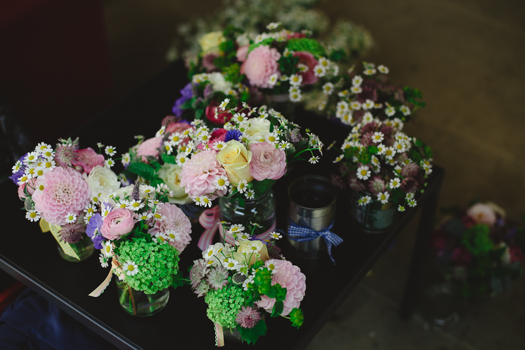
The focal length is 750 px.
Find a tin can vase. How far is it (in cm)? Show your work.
Position in the image: (311, 212)
Edge pixels: (308, 259), (313, 175)
Size in pixels = √((313 − 308)² + (259 − 175)²) = 84 px
Physical size ≈ 12.5 cm
Depth = focal length × physical size ÷ size in pixels = 750 × 12.5 ÷ 84 = 111.6 cm
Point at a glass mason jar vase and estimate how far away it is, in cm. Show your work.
Position in the image: (249, 212)
Edge pixels: (219, 209), (274, 215)
Size in pixels = √((274 − 219)² + (215 − 209)²) = 55 px
Physical size ≈ 8.0 cm
Depth = focal length × physical size ÷ size in pixels = 750 × 8.0 ÷ 55 = 109.1 cm
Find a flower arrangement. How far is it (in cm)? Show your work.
Position in the image: (254, 69)
Edge pixels: (181, 91), (340, 50)
Size in pixels = √((340 − 181)² + (91 − 50)²) = 164 px
Physical size ≈ 27.9 cm
Depth = focal length × physical size ÷ size in pixels = 750 × 27.9 ÷ 164 = 127.6 cm
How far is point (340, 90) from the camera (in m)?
1.275
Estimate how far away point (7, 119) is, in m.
1.450
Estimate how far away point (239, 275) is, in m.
0.960
